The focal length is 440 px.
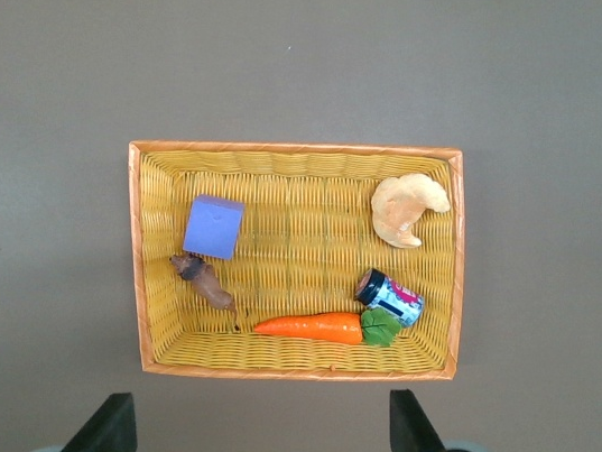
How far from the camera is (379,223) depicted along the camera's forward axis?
1.789 ft

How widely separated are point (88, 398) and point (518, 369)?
60.6cm

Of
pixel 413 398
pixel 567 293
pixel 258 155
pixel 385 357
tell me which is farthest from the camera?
pixel 567 293

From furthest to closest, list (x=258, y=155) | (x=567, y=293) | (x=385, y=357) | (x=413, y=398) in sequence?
(x=567, y=293), (x=385, y=357), (x=258, y=155), (x=413, y=398)

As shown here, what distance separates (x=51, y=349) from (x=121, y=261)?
162 mm

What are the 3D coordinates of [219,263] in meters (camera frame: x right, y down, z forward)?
(-0.109, 0.049, 0.574)

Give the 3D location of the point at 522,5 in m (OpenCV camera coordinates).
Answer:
(0.284, -0.283, 0.565)

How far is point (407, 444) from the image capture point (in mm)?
124

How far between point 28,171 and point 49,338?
0.756 ft

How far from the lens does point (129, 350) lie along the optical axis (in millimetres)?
591

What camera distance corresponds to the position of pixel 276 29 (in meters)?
0.563

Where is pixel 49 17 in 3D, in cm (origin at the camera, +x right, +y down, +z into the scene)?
(-32.4, -26.9, 55.7)

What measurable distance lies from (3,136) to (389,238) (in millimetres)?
524

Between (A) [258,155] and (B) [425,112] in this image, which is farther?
(B) [425,112]

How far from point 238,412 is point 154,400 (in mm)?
119

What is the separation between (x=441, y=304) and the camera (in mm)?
547

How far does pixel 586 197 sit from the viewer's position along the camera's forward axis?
1.919 ft

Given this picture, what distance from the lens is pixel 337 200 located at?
1.877 feet

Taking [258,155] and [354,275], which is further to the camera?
[354,275]

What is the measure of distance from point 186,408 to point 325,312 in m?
0.240

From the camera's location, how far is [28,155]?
570 mm

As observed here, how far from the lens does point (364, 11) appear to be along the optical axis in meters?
0.562
